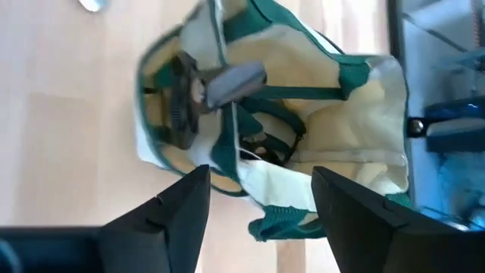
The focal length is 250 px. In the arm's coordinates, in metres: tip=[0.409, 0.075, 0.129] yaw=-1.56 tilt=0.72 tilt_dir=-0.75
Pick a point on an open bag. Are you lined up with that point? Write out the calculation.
Open bag: at (356, 152)
Spot straight below the gripper: (248, 176)
Offset right in the image ~ 0.130 m
Offset up in the image ~ 0.018 m
Image right, in the arm's axes = (cos(yaw), sin(yaw)) = (cos(-1.56), sin(-1.56)) = (0.011, -1.000)
Image up, in the arm's axes = (-sin(yaw), cos(yaw)) = (1.000, 0.011)
Move = offset right * image right + offset up * image up = 0.130 * (0.011, -1.000) + 0.018 * (1.000, 0.011) = (0.019, -0.130) m
New position = tip + move = (0.409, 0.075) + (0.019, -0.130) = (0.428, -0.055) m
Length of the move = sqrt(0.019**2 + (-0.130)**2) = 0.131 m
Lined up (within 0.02 m)? 0.131 >= 0.02, so no
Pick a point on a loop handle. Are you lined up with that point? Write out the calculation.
Loop handle: at (280, 132)
Spot straight below the gripper: (248, 176)
Offset right in the image ~ 0.113 m
Offset up in the image ~ 0.045 m
Image right, in the arm's axes = (cos(yaw), sin(yaw)) = (cos(-1.56), sin(-1.56)) = (0.011, -1.000)
Image up, in the arm's axes = (-sin(yaw), cos(yaw)) = (1.000, 0.011)
Move = offset right * image right + offset up * image up = 0.113 * (0.011, -1.000) + 0.045 * (1.000, 0.011) = (0.046, -0.113) m
New position = tip + move = (0.409, 0.075) + (0.046, -0.113) = (0.455, -0.038) m
Length of the move = sqrt(0.046**2 + (-0.113)**2) = 0.122 m
Lined up (within 0.02 m)? 0.122 >= 0.02, so no
